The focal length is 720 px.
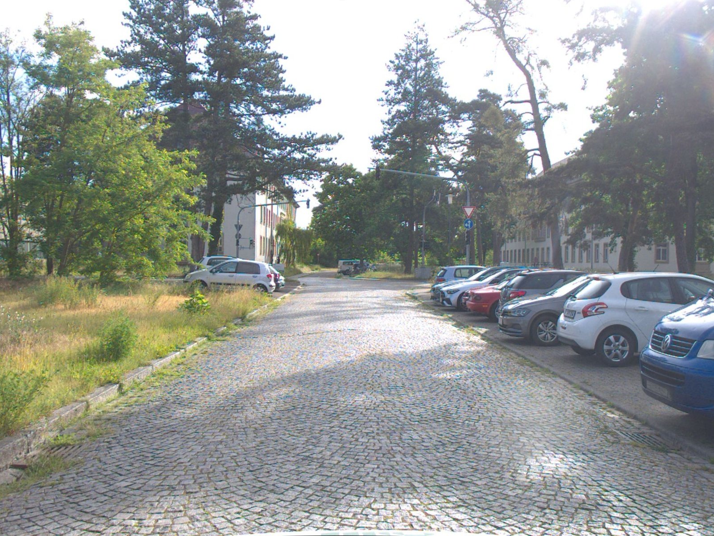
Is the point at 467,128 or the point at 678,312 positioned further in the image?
the point at 467,128

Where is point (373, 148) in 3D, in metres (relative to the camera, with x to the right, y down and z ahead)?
(1.61, -11.40, 72.24)

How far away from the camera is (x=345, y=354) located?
12069 millimetres

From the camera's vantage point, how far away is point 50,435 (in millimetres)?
6509

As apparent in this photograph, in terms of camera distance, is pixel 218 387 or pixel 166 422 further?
pixel 218 387

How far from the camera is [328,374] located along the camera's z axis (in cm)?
987

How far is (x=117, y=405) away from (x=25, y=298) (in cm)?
1646

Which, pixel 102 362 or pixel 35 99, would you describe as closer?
pixel 102 362

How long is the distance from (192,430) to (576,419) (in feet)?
12.9

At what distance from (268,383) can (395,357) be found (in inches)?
125

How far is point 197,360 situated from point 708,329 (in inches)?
304

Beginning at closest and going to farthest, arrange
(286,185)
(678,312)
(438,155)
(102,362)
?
(678,312) < (102,362) < (286,185) < (438,155)

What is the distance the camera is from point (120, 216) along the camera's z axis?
27088 mm

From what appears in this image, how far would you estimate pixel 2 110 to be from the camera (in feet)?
98.1

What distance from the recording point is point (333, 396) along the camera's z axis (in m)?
8.27

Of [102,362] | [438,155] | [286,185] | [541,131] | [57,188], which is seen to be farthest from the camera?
[438,155]

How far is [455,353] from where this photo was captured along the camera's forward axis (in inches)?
506

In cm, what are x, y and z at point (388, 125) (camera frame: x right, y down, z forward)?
(333, -1424, 7575)

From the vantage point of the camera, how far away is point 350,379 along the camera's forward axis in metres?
9.56

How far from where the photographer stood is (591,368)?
1176 cm

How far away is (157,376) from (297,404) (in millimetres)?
3227

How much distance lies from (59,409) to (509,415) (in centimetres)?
458

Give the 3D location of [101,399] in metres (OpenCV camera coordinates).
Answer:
(-2.83, 1.39, 7.92)
